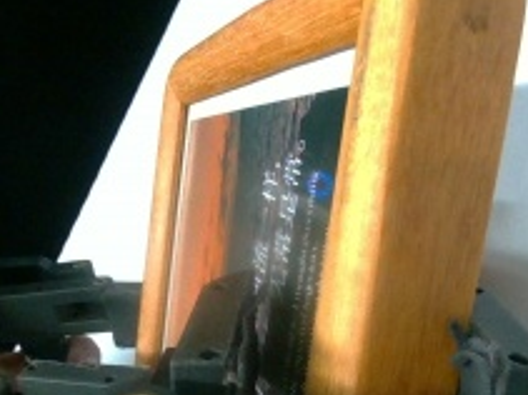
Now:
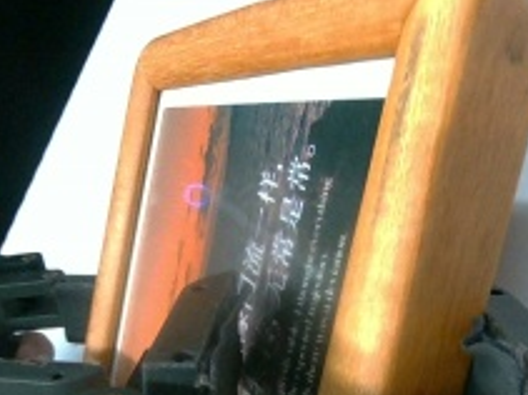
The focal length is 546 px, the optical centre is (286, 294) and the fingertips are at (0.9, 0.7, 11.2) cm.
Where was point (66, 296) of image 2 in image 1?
[114, 302]
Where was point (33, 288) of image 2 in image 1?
[84, 294]
